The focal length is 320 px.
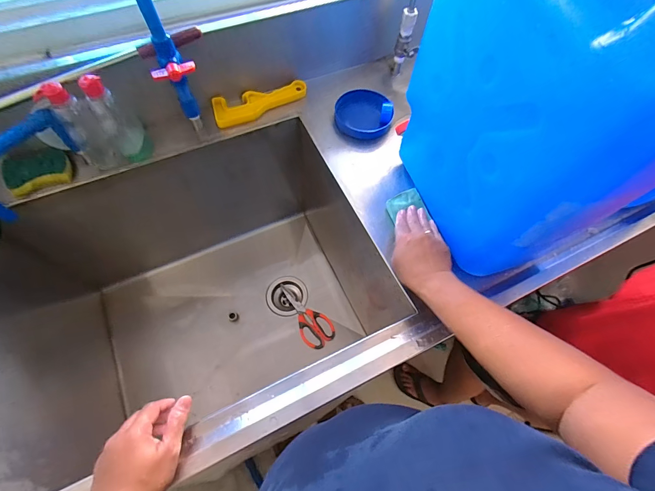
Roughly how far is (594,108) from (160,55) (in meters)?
0.559

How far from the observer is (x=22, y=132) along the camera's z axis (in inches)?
18.99

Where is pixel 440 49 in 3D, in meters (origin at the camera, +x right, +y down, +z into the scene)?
(0.144, -0.249, 0.410)

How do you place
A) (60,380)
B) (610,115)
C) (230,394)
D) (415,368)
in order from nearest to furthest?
(610,115) < (60,380) < (230,394) < (415,368)

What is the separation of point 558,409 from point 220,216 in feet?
3.668

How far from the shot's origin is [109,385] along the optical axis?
732 millimetres

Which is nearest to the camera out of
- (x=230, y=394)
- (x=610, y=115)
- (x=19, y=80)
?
(x=610, y=115)

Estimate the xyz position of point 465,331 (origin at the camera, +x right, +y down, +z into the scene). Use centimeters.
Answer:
(17.1, 10.6, 39.7)

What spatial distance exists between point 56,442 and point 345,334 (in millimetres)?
595

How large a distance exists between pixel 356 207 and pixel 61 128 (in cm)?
49.7

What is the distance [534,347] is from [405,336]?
0.173 m

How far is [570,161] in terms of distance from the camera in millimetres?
288

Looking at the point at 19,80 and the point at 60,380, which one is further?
the point at 60,380

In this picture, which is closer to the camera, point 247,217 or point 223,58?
point 223,58

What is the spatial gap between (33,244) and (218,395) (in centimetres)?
53.3

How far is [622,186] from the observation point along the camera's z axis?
11.62 inches

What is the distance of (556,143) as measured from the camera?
0.291m

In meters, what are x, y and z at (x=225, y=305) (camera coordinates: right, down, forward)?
(-0.285, 0.167, 0.896)

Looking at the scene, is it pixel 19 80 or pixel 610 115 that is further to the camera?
pixel 19 80

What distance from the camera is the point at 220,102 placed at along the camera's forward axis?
2.109ft

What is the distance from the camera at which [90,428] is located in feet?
2.031

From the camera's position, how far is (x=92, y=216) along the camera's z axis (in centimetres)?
84.8

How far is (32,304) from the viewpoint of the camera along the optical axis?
1.966ft
